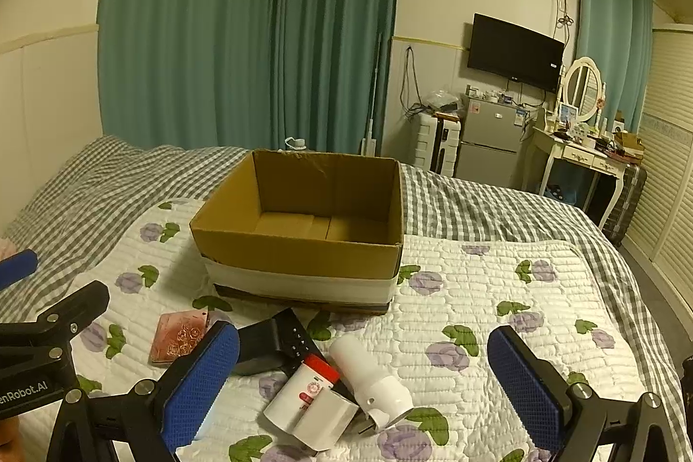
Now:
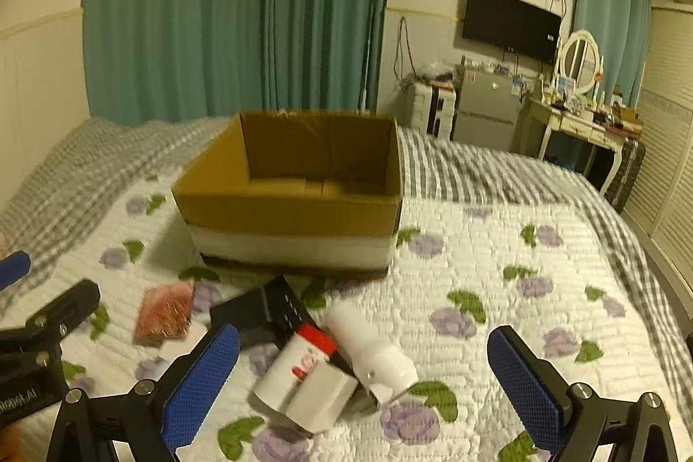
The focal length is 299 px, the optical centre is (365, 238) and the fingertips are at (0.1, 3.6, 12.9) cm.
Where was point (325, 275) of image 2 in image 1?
[331, 309]
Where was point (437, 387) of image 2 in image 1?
[431, 414]
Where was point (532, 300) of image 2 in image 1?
[522, 334]
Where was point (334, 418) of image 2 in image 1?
[335, 439]
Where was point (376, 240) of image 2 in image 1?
[378, 279]
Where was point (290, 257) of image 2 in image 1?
[298, 292]
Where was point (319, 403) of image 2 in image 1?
[323, 424]
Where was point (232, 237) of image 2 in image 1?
[244, 272]
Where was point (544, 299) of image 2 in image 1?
[535, 333]
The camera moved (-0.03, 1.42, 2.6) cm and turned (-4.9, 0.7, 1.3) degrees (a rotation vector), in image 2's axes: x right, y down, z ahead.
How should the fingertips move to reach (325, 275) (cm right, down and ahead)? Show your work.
Same point in image 1: (331, 309)
Lens distortion: small
With the camera's turn undone = (331, 309) rotated by (4.9, -0.7, -1.3) degrees = (329, 283)
Parallax in y = 283 - 275 = 8 px, too small to triangulate
Depth by eye ≈ 31.5 cm
Right of the camera = (x - centre x) × depth / focal length = (325 - 365) × 31.5 / 299 = -4.2 cm
Down from the camera = (y - centre y) × depth / focal length = (275 - 238) × 31.5 / 299 = 3.9 cm
From the fingertips = (right, down, depth) - fingertips = (-4.2, 3.9, 31.5) - (0.1, 3.6, 12.9) = (-4.3, 0.3, 18.6) cm
Would the fingertips close on that exact spot? no
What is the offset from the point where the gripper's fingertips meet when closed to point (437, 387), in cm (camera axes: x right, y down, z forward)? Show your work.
Same point in image 1: (431, 414)
Lens distortion: too large to triangulate
Depth by eye ≈ 22.7 cm
Right of the camera ≈ 6.2 cm
Down from the camera ≈ 12.7 cm
From the fingertips = (right, down, depth) - fingertips = (6.2, 12.7, 22.7) - (0.1, 3.6, 12.9) = (6.1, 9.1, 9.8) cm
Would the fingertips close on that exact spot? no
